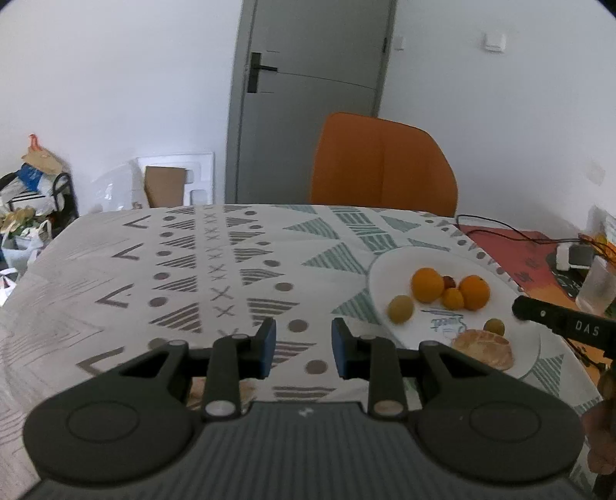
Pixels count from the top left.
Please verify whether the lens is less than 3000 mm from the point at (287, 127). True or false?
True
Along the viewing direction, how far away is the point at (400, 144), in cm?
Roughly 76.5 cm
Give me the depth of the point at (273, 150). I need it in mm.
Roughly 1568 mm
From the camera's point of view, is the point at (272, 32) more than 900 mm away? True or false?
True
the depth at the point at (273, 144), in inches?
Roughly 60.9 in
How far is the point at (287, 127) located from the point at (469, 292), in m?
Roughly 1.482 m
